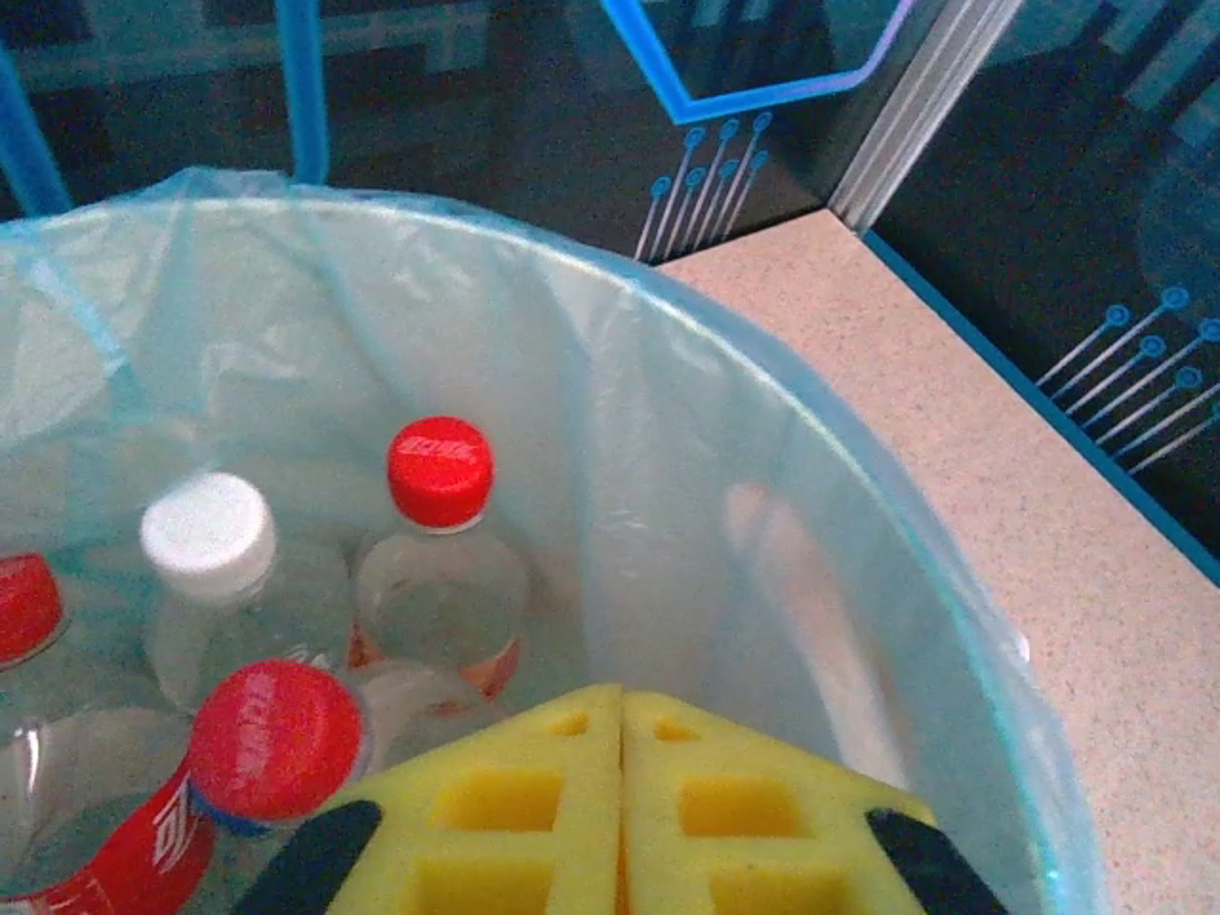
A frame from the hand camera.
Question: Does moving the red cap at (439, 462) rightward, as the camera sees it, eat into the gap between it and the white cap at (210, 532)?
Answer: No.

Question: Starting at the white cap at (210, 532) in the picture, which direction, right or left, leads horizontally to the red cap at (439, 462)?
Answer: Right.

